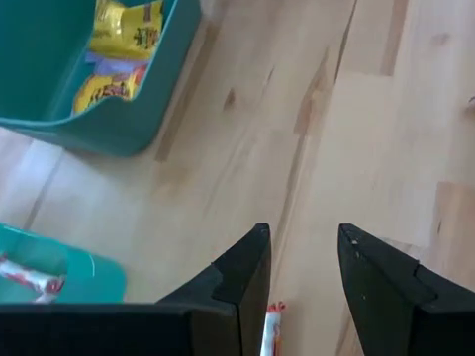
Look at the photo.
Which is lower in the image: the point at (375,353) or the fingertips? the point at (375,353)
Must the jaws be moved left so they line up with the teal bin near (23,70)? yes
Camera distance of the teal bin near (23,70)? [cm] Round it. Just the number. 28
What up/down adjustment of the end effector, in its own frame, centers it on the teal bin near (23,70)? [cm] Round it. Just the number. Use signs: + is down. -5
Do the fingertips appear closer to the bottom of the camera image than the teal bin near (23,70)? yes
